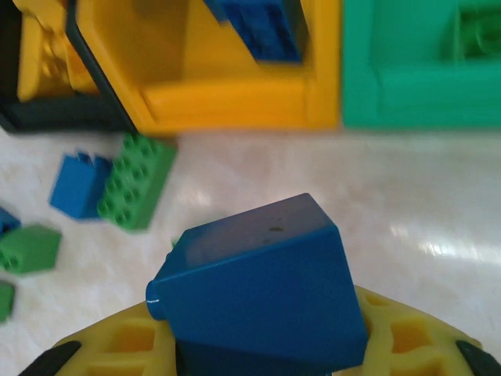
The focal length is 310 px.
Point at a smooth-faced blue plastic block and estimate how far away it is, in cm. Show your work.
Location: (253, 290)
Opposite edges: (170, 324), (349, 274)
Size in the image = √((349 − 170)² + (324 − 274)²) = 186 px
True size ≈ 4.0 cm
Distance from the camera = focal length × true size ÷ size in the image = 310 × 4.0 ÷ 186 = 6.7 cm
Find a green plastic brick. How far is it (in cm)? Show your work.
Location: (136, 180)
Opposite edges: (119, 225), (152, 139)
Size in the image = √((152 − 119)² + (225 − 139)²) = 92 px
True size ≈ 6.1 cm
Distance from the camera = focal length × true size ÷ size in the image = 310 × 6.1 ÷ 92 = 20.6 cm
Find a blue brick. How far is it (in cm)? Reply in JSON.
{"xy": [272, 27], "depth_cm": 15.4}
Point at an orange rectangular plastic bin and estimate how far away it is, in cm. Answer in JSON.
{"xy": [182, 72], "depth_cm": 20.8}
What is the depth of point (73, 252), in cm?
24.4
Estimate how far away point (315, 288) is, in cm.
6.3
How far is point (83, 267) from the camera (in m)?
0.240
